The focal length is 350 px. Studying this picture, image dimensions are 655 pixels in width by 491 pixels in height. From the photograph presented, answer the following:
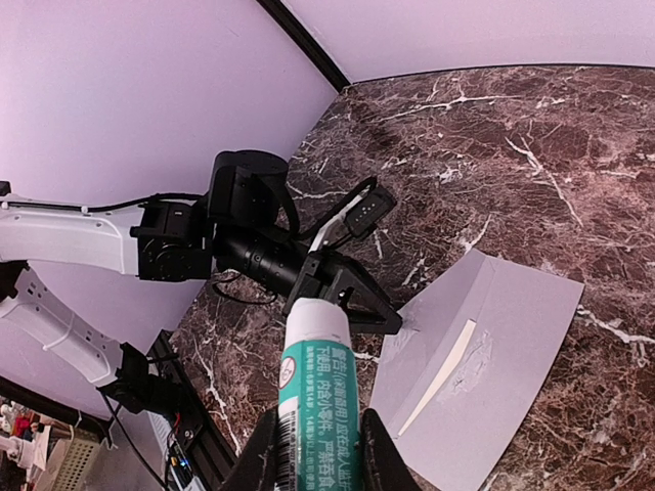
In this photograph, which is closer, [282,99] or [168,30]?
[168,30]

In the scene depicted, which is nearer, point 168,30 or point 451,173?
point 451,173

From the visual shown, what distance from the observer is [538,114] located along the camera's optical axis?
37.9 centimetres

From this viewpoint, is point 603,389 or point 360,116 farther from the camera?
point 360,116

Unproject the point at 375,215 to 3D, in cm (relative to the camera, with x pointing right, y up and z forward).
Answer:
(5.3, 2.8, 31.9)

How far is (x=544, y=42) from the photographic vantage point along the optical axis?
0.405 meters

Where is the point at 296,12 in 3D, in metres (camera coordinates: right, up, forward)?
(-0.049, 0.533, 0.679)

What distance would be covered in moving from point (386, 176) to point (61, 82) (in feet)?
1.963

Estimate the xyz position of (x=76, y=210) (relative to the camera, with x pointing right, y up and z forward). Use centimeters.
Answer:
(-24.2, 3.6, 29.3)

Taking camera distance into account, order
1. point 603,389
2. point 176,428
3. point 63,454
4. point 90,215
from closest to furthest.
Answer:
point 603,389 < point 90,215 < point 176,428 < point 63,454

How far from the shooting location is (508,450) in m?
0.225

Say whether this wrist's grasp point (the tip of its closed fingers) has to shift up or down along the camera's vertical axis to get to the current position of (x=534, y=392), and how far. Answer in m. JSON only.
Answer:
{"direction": "down", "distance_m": 0.070}

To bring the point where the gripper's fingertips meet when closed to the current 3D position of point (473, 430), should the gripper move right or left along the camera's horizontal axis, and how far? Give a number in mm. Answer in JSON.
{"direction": "right", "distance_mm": 133}

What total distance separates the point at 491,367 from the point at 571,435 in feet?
0.319

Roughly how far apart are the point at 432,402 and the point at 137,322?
61.9cm

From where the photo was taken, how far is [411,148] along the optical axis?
504mm

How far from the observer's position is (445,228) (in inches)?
15.40

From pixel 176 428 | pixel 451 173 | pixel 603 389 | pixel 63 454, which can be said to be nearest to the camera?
pixel 603 389

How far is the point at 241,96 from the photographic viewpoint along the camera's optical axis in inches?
27.22

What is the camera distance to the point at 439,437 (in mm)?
268

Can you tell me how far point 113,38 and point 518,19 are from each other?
2.308ft

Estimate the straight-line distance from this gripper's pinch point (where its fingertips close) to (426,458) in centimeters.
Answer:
23.9

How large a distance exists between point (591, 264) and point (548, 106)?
0.787 feet

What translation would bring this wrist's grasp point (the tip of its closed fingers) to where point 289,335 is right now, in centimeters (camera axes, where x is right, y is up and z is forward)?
(-0.9, 2.4, 1.3)

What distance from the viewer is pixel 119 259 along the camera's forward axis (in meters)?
0.302

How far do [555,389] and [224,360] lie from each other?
0.450m

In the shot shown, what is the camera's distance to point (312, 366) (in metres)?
0.092
